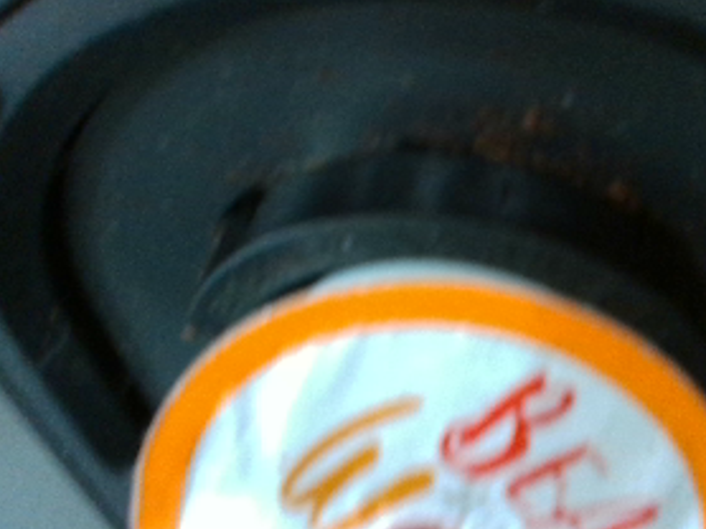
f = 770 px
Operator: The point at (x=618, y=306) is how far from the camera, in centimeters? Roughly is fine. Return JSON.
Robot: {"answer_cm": 7}
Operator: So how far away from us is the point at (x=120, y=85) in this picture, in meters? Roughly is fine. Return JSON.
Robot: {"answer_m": 0.07}
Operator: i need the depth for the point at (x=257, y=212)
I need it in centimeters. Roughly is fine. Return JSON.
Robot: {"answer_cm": 8}
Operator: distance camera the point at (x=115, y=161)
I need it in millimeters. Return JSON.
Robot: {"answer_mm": 81}
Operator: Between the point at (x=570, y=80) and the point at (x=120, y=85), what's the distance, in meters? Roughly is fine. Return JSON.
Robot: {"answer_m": 0.04}
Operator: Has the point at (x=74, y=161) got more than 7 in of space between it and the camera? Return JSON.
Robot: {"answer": false}
